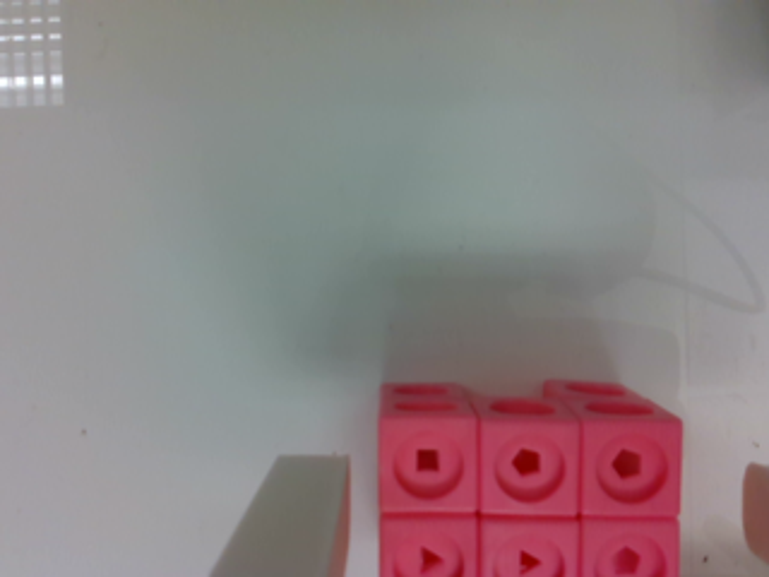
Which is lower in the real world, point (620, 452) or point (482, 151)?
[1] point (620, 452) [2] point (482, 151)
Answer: 2
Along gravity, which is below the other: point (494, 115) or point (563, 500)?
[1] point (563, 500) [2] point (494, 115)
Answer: 2
